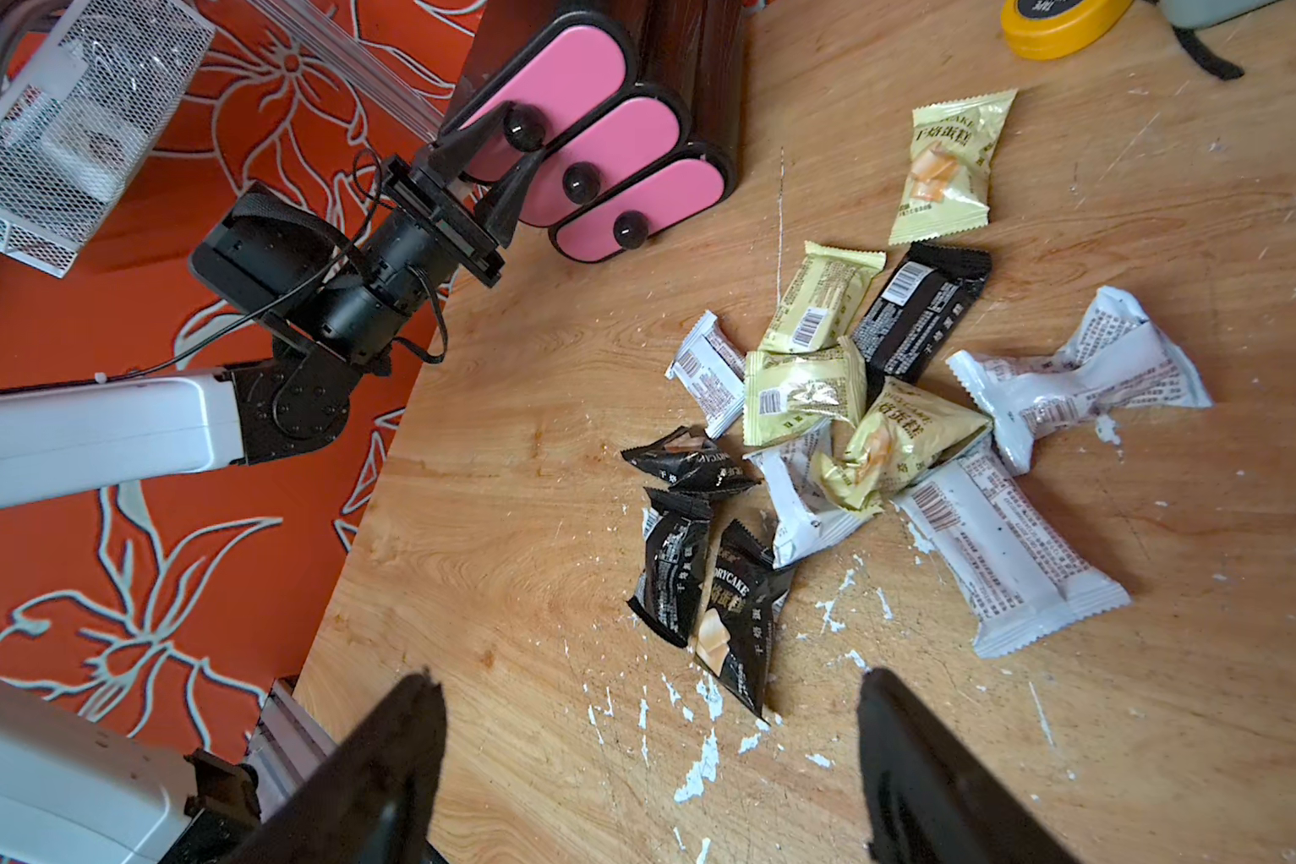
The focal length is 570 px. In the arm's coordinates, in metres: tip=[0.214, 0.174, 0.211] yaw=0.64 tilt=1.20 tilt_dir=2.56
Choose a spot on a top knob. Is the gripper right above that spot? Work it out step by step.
Top knob: at (525, 128)
Going straight down, the gripper lands at: (988, 762)
Offset right in the image ~ -0.158 m
Offset up in the image ~ 0.360 m
Image right, in the arm's axes = (cos(yaw), sin(yaw)) = (cos(0.64), sin(0.64)) = (0.802, 0.597)
Image up, in the arm's axes = (-sin(yaw), cos(yaw)) = (-0.597, 0.802)
Move = offset right * image right + offset up * image up = -0.158 * (0.802, 0.597) + 0.360 * (-0.597, 0.802) = (-0.342, 0.194) m
New position = tip + move = (0.214, 0.174) + (-0.342, 0.194) = (-0.128, 0.368) m
Length of the move = sqrt((-0.342)**2 + 0.194**2) = 0.393 m
Lined up (within 0.02 m)? 0.393 >= 0.02, so no
